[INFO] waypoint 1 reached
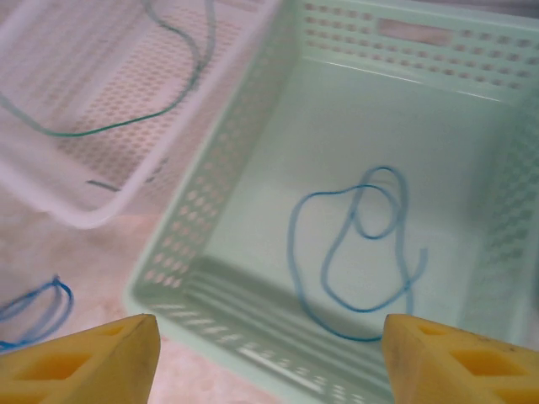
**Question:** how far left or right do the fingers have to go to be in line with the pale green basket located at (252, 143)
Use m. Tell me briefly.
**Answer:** 0.017 metres to the left or so.

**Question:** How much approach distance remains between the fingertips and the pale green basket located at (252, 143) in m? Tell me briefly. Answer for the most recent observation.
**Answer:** 0.277 metres or so.

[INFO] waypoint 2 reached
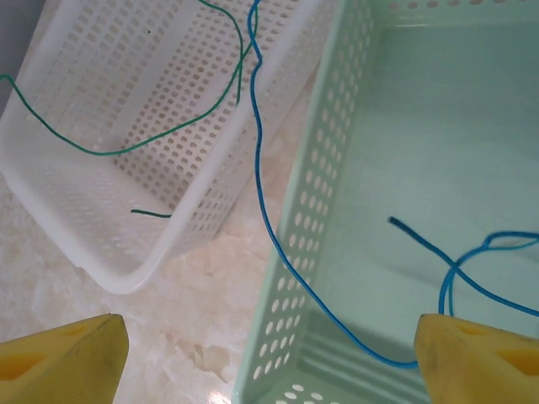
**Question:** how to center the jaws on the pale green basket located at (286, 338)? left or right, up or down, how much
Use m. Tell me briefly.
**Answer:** It needs 0.013 metres to the right and 0.126 metres down.

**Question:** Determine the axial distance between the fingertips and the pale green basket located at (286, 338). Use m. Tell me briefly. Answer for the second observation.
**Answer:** About 0.112 metres, forward only.

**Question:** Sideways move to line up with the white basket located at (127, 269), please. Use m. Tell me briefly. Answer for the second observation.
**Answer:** Roughly 0.100 metres to the left for the white basket located at (127, 269).

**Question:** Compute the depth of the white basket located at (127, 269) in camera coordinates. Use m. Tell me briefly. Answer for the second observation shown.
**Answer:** 0.231 metres, roughly.

